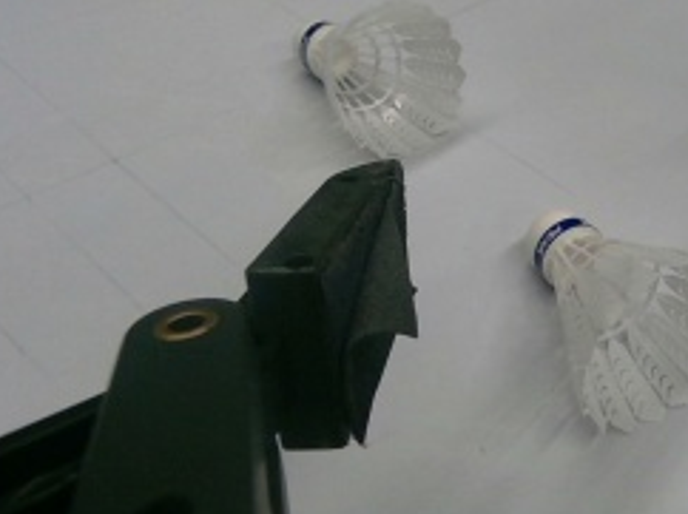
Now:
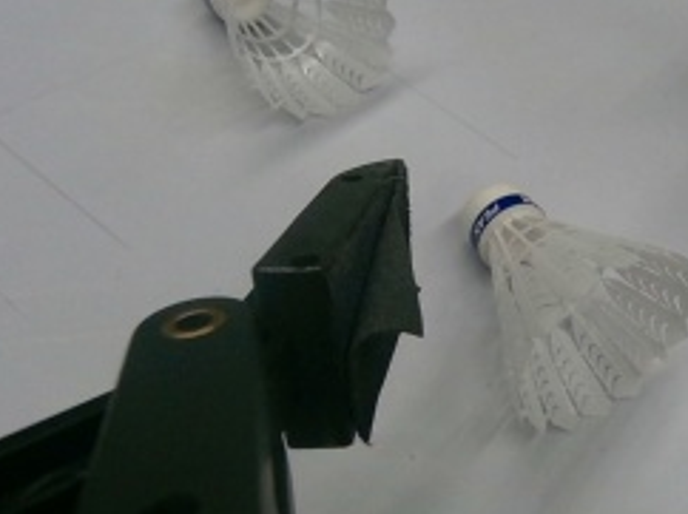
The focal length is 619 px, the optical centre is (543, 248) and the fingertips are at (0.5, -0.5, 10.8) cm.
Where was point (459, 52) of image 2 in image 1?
[519, 103]
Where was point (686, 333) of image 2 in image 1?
out of view
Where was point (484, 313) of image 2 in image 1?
[547, 326]
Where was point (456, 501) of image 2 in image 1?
[523, 492]
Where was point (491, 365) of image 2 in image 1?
[554, 371]
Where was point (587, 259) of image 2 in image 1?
[640, 275]
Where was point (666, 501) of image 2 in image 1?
out of view
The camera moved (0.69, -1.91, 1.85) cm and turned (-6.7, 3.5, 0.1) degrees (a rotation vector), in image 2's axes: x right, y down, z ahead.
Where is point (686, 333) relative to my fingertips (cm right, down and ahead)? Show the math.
Same point in image 1: out of view, so can't triangulate
Depth by eye ≈ 18.9 cm
Right of the camera = (x - centre x) × depth / focal length = (686 - 543) × 18.9 / 619 = 4.4 cm
Down from the camera = (y - centre y) × depth / focal length = (333 - 248) × 18.9 / 619 = 2.6 cm
From the fingertips = (right, down, depth) - fingertips = (4.4, 2.6, 18.9) - (0.5, -0.5, 10.8) = (3.9, 3.1, 8.1) cm
Is that point where the fingertips would close? no
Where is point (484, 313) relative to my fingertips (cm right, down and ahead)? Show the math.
Same point in image 1: (547, 326)
Lens distortion: small
Without the rotation = (547, 326) rotated by (6.7, -3.5, -0.1) degrees = (509, 253)
Disparity in y = 253 - 313 = -60 px
Pixels from centre = 253 - 248 = 5 px
Depth = (focal length × move down - pixels from centre × move ahead) / disparity = (619 × (-1.91) - 5 × 1.85) / (-60) = (-1182.29 - 9.25) / (-60) = -1191.54 / (-60) = 19.9 cm
Right of the camera = (x - centre x) × depth / focal length = (484 - 543) × 19.9 / 619 = -1.9 cm
Down from the camera = (y - centre y) × depth / focal length = (313 - 248) × 19.9 / 619 = 2.1 cm
From the fingertips = (right, down, depth) - fingertips = (-1.9, 2.1, 19.9) - (0.5, -0.5, 10.8) = (-2.4, 2.6, 9.1) cm
Is that point where the fingertips would close? no
